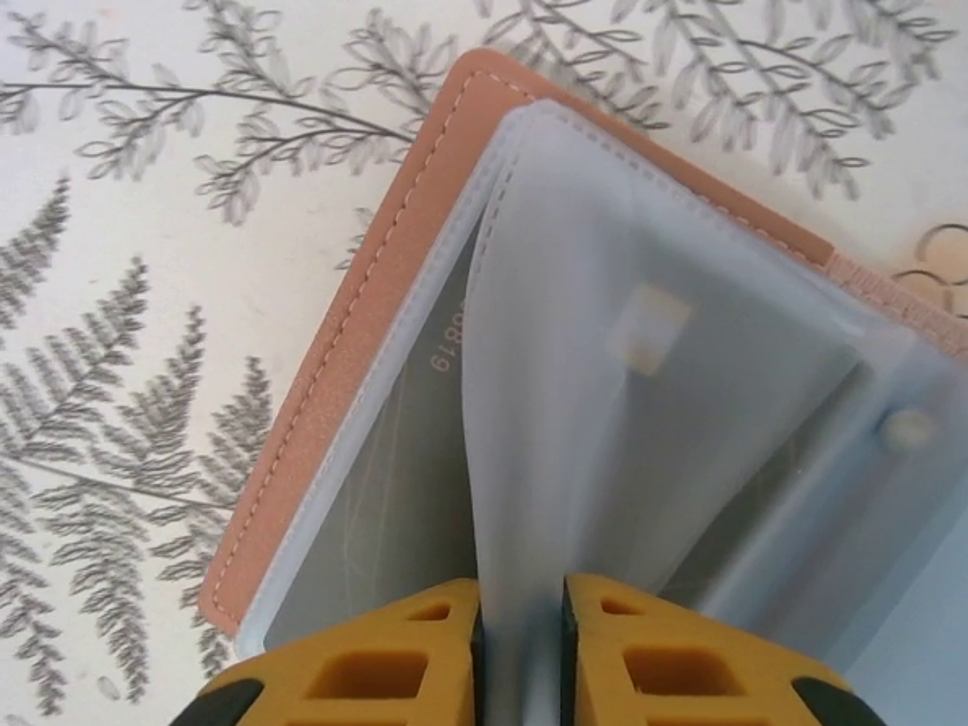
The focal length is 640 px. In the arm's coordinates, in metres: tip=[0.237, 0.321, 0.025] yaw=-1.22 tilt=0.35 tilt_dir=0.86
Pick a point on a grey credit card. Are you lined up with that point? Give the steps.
Grey credit card: at (400, 475)
Where the gripper would land: (525, 608)
Offset right in the picture ≈ -0.020 m
Offset up in the picture ≈ 0.018 m
Picture right, in the arm's axes = (cos(yaw), sin(yaw)) = (cos(-1.22), sin(-1.22)) = (0.344, -0.939)
Picture up, in the arm's axes = (-sin(yaw), cos(yaw)) = (0.939, 0.344)
Move = offset right × picture right + offset up × picture up = -0.020 × (0.344, -0.939) + 0.018 × (0.939, 0.344) = (0.010, 0.025) m
Goal = tip + move = (0.237, 0.321) + (0.010, 0.025) = (0.247, 0.346) m
Length of the move = √(0.010² + 0.025²) = 0.027 m
Lined up (within 0.02 m)? 0.027 ≥ 0.02, so no
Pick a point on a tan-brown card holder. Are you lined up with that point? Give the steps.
Tan-brown card holder: at (348, 314)
Where the gripper would land: (525, 608)
Offset right in the picture ≈ -0.029 m
Offset up in the picture ≈ 0.043 m
Picture right, in the arm's axes = (cos(yaw), sin(yaw)) = (cos(-1.22), sin(-1.22)) = (0.344, -0.939)
Picture up, in the arm's axes = (-sin(yaw), cos(yaw)) = (0.939, 0.344)
Move = offset right × picture right + offset up × picture up = -0.029 × (0.344, -0.939) + 0.043 × (0.939, 0.344) = (0.030, 0.042) m
Goal = tip + move = (0.237, 0.321) + (0.030, 0.042) = (0.267, 0.363) m
Length of the move = √(0.030² + 0.042²) = 0.052 m
Lined up (within 0.02 m)? 0.052 ≥ 0.02, so no
